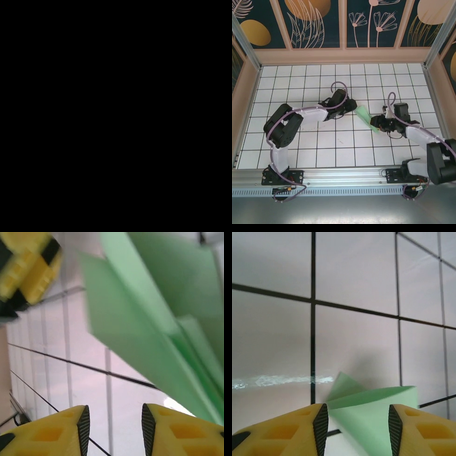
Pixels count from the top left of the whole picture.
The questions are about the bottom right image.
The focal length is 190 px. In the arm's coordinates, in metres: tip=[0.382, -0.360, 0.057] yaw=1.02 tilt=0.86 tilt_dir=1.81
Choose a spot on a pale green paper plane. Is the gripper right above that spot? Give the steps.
Pale green paper plane: pixel (368, 411)
Where the gripper would land: (312, 398)
Gap right in the picture ≈ 0.043 m
Gap up in the picture ≈ -0.013 m
Picture right, in the arm's axes = (cos(yaw), sin(yaw)) = (cos(1.02), sin(1.02)) = (0.523, 0.852)
Picture up, in the arm's axes = (-sin(yaw), cos(yaw)) = (-0.852, 0.523)
Move = gap right * picture right + gap up * picture up = 0.043 * (0.523, 0.852) + (-0.013) * (-0.852, 0.523) = (0.034, 0.030) m
Target = tip + move = (0.382, -0.360) + (0.034, 0.030) = (0.416, -0.330) m
Distance to move = sqrt(0.034^2 + 0.030^2) = 0.045 m
Lined up (within 0.02 m)? 0.045 >= 0.02, so no
